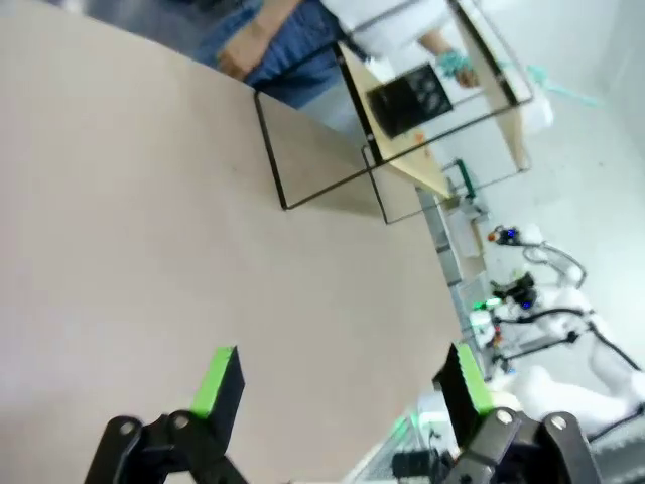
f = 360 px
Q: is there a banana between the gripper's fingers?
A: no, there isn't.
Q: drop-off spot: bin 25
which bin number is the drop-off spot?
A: bin 25
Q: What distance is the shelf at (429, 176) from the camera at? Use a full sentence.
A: From the viewpoint of this photo, the shelf at (429, 176) is 26.0 inches away.
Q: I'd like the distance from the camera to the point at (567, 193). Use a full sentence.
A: The point at (567, 193) sits 109.2 inches from the camera.
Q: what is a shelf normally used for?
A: it's used for holding or storing things off the surface below.
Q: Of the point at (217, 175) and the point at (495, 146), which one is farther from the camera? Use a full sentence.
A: From the camera's viewpoint, the farther of the point at (495, 146) and the point at (217, 175) is the point at (495, 146).
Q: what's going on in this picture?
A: a gripper with green-tipped fingers is over a plain beige surface, with a black wire-framed shelf, a person in jeans and some white robot arms in the background.
